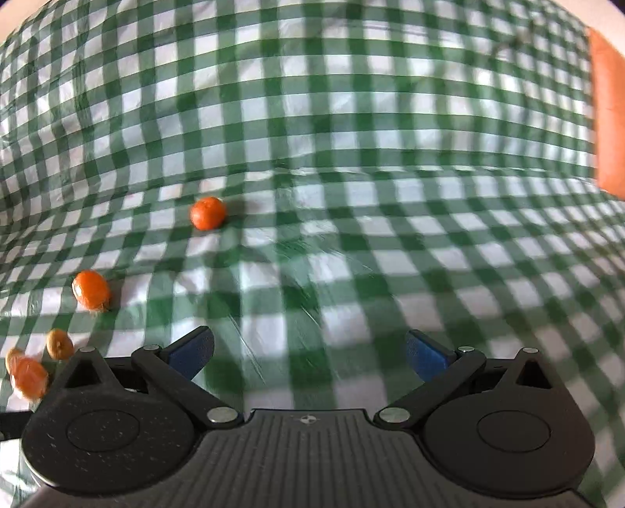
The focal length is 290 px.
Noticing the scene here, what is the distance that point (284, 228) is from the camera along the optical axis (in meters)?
0.288

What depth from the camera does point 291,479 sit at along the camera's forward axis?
0.131ft

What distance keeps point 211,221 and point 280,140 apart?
15.6 centimetres

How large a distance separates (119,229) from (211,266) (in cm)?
16.4

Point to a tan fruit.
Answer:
(59, 344)

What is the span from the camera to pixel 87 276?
206 millimetres

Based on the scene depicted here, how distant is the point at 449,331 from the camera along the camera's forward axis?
7.51 inches

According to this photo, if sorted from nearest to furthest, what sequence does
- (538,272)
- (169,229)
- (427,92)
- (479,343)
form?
(479,343) < (538,272) < (169,229) < (427,92)

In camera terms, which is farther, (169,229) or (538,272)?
(169,229)

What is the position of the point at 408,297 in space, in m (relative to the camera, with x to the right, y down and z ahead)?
(0.077, 0.028, 0.215)

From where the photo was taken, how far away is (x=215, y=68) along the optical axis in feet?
1.032

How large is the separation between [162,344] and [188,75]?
13.48 inches

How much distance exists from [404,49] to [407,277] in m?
0.329

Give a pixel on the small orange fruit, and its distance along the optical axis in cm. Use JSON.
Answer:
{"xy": [208, 213], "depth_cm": 28.8}

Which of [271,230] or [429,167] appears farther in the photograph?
[429,167]

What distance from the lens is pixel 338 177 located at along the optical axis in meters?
0.340

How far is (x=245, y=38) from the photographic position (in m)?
0.299

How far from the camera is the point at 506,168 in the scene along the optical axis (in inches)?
14.10

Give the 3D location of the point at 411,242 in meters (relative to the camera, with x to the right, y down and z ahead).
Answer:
(0.100, -0.019, 0.274)
